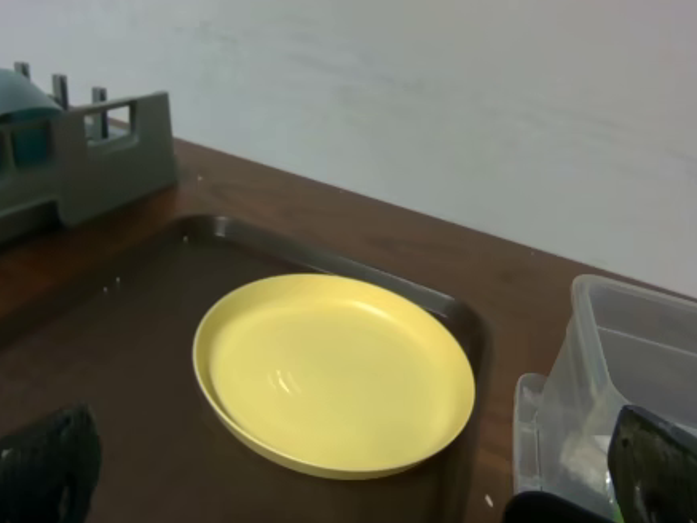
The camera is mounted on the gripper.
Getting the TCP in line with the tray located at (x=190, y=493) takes 8.0 cm to the left and 14.4 cm down.
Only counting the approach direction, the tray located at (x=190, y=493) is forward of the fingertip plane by 11.5 cm.
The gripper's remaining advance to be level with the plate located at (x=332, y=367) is 22.2 cm.
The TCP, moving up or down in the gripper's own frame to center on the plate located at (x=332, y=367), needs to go 14.4 cm down.
